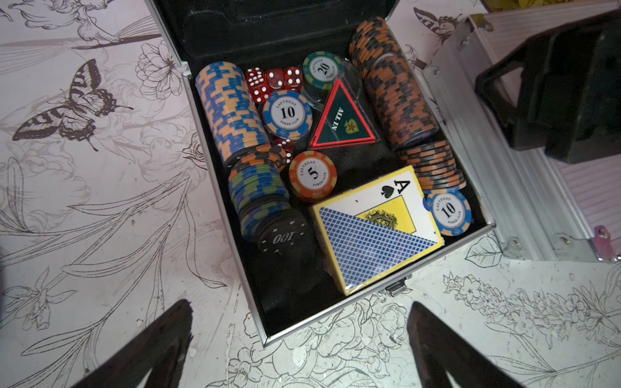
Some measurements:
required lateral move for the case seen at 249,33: Left.
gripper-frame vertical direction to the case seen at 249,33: Up.
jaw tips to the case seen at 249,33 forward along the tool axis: 153 mm.
